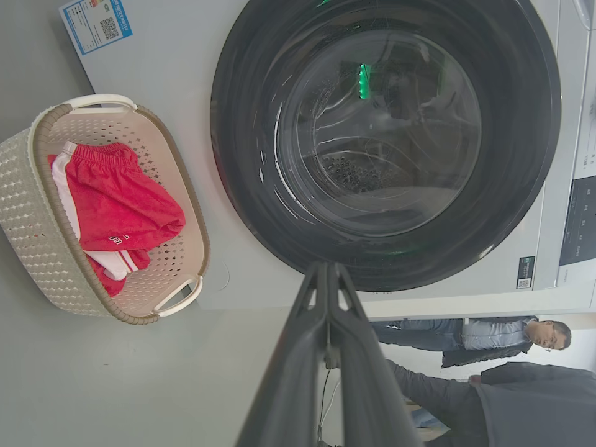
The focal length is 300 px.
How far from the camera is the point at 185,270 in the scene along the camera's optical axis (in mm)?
514

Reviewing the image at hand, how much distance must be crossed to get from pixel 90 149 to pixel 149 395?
41.1 centimetres

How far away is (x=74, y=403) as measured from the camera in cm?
40.9

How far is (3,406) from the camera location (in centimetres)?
33.6

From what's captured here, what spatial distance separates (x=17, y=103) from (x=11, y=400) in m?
0.372

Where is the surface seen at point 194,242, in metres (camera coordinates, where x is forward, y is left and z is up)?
(0.515, 0.170, -0.032)

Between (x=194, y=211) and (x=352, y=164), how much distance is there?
0.873ft

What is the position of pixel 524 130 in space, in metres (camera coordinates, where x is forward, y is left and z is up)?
(0.347, -0.275, 0.115)

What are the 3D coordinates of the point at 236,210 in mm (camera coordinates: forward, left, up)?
(471, 91, 19)

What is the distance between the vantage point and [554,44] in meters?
0.336

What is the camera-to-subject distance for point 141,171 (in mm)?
480

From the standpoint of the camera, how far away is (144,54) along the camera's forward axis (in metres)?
0.445

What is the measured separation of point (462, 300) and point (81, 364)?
0.607 meters

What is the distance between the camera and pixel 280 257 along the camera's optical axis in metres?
0.491

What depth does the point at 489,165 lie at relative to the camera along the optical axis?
379mm

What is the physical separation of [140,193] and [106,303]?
6.99 inches

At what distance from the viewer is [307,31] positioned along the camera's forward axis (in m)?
0.385

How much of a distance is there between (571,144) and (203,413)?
804mm
